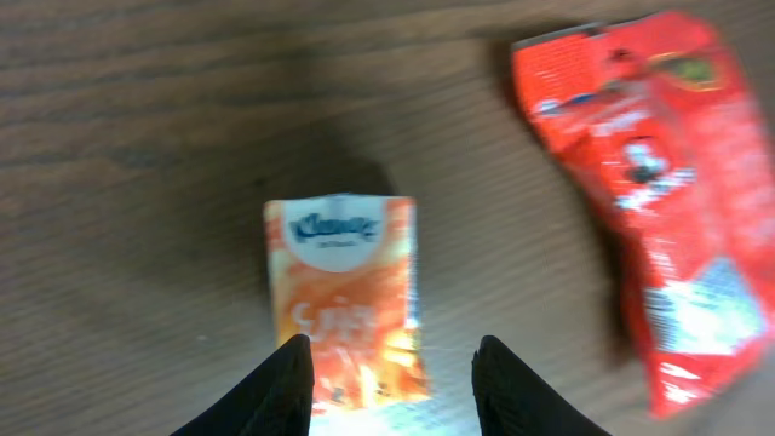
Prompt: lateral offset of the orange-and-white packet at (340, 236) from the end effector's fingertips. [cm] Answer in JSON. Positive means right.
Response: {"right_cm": -1.6}

